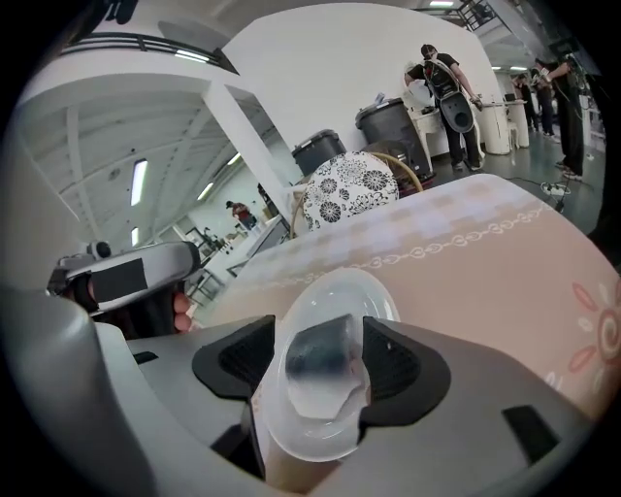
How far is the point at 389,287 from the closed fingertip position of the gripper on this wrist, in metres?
0.09

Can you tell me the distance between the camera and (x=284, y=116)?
1771 mm

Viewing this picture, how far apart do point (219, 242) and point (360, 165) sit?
18.673 feet

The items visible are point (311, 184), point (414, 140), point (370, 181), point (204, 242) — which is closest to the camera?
point (370, 181)

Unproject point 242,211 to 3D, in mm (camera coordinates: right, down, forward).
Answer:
(-2035, -994, 3723)

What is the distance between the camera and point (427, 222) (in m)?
0.17

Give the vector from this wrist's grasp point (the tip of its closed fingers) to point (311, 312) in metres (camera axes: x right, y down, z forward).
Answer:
(0.002, 0.023, 0.056)

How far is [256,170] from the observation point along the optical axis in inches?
59.20

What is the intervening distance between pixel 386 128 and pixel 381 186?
1.26 m

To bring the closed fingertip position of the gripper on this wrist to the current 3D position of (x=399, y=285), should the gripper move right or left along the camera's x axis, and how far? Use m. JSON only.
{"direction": "right", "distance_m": 0.091}

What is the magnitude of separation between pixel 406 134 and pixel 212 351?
1.88 metres

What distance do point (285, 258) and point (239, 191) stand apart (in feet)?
18.08

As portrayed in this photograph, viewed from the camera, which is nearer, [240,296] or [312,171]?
[240,296]

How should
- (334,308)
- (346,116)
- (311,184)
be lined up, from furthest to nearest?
(346,116), (311,184), (334,308)

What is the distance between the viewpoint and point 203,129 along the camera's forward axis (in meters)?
1.87

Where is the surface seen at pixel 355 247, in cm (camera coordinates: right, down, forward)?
(6.0, 0.0, 21.6)

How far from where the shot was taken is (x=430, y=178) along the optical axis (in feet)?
4.32

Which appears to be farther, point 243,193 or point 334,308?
point 243,193

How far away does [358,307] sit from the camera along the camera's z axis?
0.14 meters

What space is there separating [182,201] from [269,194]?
465.7cm

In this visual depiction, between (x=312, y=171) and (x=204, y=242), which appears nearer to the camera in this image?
(x=312, y=171)

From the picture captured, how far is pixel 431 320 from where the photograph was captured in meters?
0.10

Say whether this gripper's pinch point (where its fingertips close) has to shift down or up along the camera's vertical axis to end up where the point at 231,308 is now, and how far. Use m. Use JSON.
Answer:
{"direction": "down", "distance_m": 0.076}

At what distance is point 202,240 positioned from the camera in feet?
14.96

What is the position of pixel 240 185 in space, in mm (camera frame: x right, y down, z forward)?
(-2649, -2144, 4567)

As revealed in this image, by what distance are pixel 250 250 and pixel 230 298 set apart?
90.9cm

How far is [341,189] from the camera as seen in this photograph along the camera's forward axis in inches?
22.21
